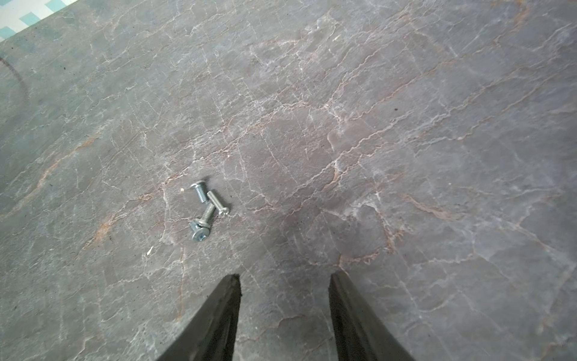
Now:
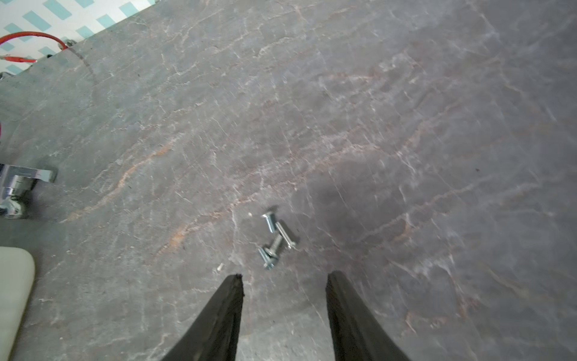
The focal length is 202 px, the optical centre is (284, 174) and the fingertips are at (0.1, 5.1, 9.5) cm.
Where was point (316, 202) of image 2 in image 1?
[249, 165]
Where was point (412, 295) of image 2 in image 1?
[344, 239]
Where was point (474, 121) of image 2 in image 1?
[390, 66]
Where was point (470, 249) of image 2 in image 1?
[394, 183]
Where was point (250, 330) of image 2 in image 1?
[182, 311]
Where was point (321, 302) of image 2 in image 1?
[255, 265]
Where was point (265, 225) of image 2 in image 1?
[196, 196]
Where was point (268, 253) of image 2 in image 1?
[198, 223]
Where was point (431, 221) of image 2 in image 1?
[357, 164]
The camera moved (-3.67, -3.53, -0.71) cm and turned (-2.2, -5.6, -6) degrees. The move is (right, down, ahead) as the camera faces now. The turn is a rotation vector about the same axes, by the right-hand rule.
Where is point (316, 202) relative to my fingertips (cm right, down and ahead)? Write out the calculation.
Same point in image 1: (249, 165)
Lens distortion: small
Without the rotation = (249, 165) rotated by (2.2, 5.6, 6) degrees = (270, 155)
Parallax in y = 155 − 202 = -47 px
Pixels from centre = 155 − 174 = -19 px
Depth = (focal length × move down − pixels from centre × move ahead) / parallax = (202 × (-3.53) − (-19) × (-0.71)) / (-47) = (-713.06 − 13.49) / (-47) = -726.55 / (-47) = 15.5 cm
Right of the camera ≈ 2.5 cm
Down from the camera ≈ 1.9 cm
From the fingertips = (right, down, depth) − fingertips = (2.5, 1.9, 15.5) − (0.1, 5.1, 9.5) = (2.4, -3.2, 6.0) cm
Between the fingers? no
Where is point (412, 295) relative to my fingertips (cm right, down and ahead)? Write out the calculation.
Same point in image 1: (344, 239)
Lens distortion: small
Without the rotation = (344, 239) rotated by (2.2, 5.6, 6) degrees = (358, 240)
Parallax in y = 240 − 295 = -55 px
Pixels from centre = 240 − 174 = 66 px
Depth = (focal length × move down − pixels from centre × move ahead) / parallax = (202 × (-3.53) − 66 × (-0.71)) / (-55) = (-713.06 − (-46.86)) / (-55) = -666.2 / (-55) = 12.1 cm
Right of the camera ≈ 7.7 cm
Down from the camera ≈ 6.8 cm
From the fingertips = (right, down, depth) − fingertips = (7.7, 6.8, 12.1) − (0.1, 5.1, 9.5) = (7.6, 1.7, 2.6) cm
Between the fingers? no
